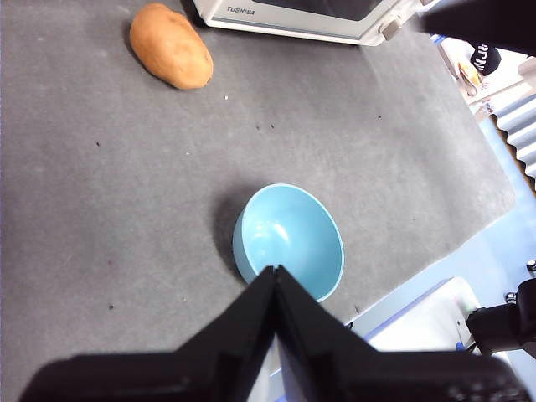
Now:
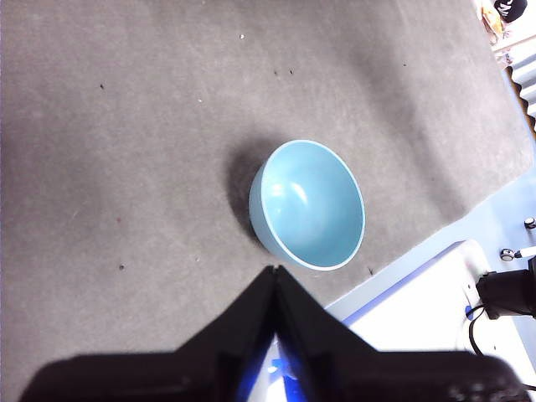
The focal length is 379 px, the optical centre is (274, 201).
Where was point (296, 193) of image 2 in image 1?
[279, 233]
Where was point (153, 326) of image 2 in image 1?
hidden
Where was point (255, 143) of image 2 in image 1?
[239, 189]
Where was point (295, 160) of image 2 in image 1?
[276, 203]
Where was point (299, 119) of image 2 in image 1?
[281, 167]
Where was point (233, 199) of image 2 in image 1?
[218, 241]
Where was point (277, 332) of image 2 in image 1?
on the gripper
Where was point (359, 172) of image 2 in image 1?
[341, 214]
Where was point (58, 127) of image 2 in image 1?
[57, 180]
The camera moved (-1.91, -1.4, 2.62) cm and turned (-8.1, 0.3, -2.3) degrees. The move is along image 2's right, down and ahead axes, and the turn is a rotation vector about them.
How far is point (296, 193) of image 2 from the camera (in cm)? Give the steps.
Match in image 1: (279, 233)
Lens distortion: small
Corrected for the turn = (279, 233) rotated by (8.1, -0.3, 2.3) degrees = (277, 179)
Shift in x = 277 - 296 = -19 px
Pixels from centre = 277 - 274 = 3 px
Depth = (focal length * move right - pixels from centre * move ahead) / shift = (379 * (-1.91) - 3 * 2.62) / (-19) = (-723.89 - 7.86) / (-19) = -731.75 / (-19) = 38.5 cm
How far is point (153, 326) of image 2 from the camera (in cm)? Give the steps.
Match in image 1: hidden, so can't triangulate
Estimated depth: about 28.7 cm
